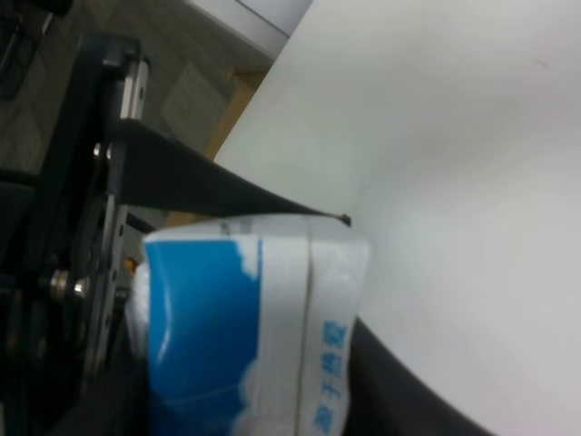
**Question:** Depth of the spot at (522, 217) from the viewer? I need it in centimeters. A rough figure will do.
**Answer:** 41 centimeters or so.

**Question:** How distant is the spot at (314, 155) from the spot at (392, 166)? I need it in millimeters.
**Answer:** Approximately 107 millimeters.

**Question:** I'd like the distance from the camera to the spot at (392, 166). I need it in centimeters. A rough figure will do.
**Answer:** I'd say 50 centimeters.

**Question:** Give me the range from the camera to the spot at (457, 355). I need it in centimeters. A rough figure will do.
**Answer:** It's about 42 centimeters away.

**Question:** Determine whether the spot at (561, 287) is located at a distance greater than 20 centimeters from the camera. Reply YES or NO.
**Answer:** YES.

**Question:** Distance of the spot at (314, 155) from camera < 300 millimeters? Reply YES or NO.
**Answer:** NO.

